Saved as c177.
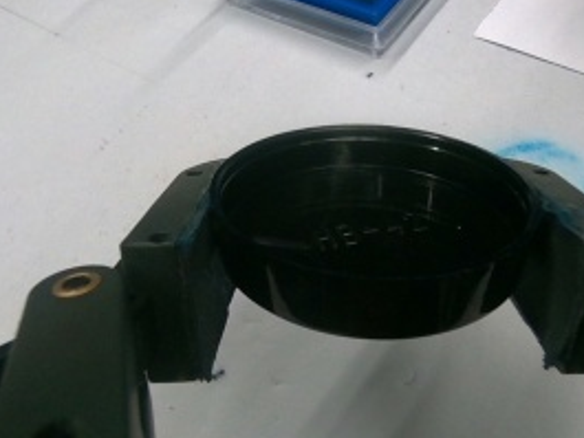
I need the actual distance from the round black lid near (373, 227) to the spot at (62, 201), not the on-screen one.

around 141 mm

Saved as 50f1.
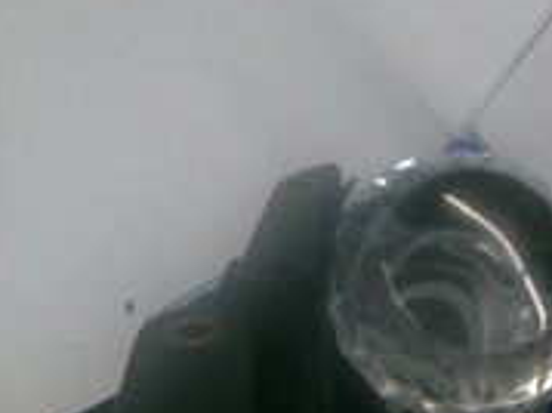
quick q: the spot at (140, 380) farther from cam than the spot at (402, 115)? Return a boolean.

false

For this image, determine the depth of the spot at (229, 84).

around 183 mm

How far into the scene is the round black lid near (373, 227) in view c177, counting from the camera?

around 100 mm

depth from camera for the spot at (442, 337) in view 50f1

around 86 mm

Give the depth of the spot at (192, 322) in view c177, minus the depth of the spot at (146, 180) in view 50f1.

-91 mm

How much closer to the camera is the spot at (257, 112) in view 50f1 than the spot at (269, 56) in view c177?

27 mm

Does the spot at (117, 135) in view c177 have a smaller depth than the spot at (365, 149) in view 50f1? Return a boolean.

false

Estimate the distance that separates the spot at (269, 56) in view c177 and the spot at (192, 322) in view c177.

around 153 mm

